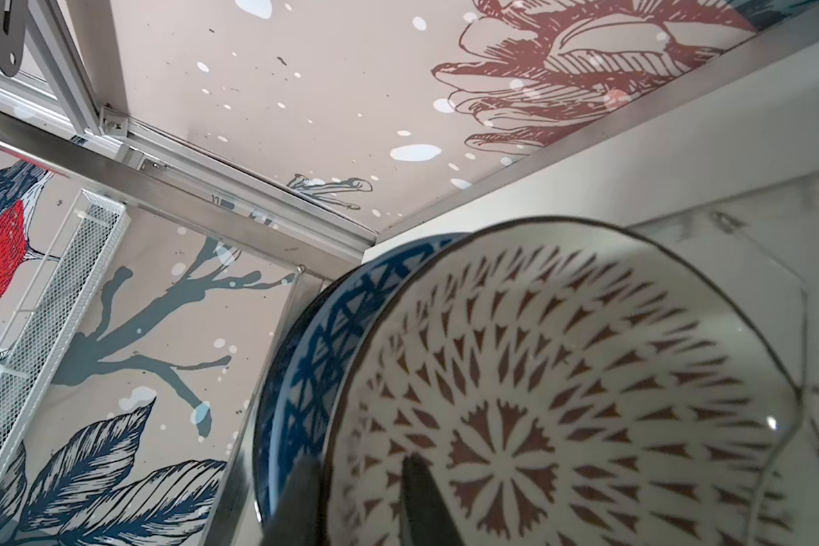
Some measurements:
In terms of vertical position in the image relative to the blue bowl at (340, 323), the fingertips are further down.
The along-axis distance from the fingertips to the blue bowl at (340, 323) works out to 43 mm.
